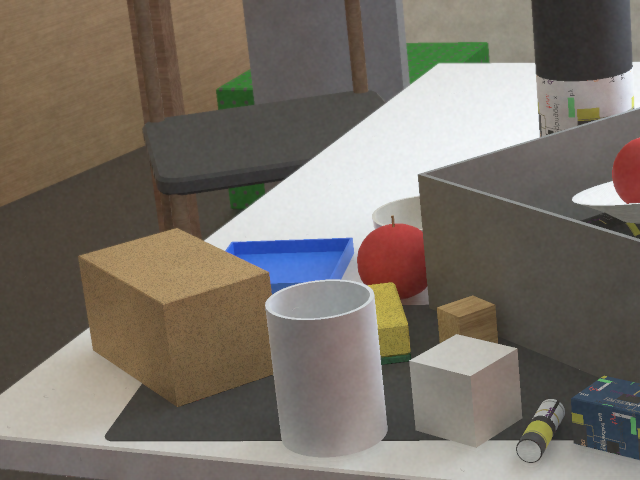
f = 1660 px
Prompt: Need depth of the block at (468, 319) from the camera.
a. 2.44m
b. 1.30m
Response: b

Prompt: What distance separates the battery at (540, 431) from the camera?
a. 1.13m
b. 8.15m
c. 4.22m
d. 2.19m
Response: a

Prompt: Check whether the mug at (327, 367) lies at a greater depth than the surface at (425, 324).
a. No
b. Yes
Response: a

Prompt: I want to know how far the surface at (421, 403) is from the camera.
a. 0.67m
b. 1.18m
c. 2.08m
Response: b

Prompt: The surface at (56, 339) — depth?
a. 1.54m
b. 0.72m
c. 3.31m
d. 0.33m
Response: c

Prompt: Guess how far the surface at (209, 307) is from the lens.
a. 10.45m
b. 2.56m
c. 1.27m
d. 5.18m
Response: c

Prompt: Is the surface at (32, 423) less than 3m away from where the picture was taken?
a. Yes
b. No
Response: a

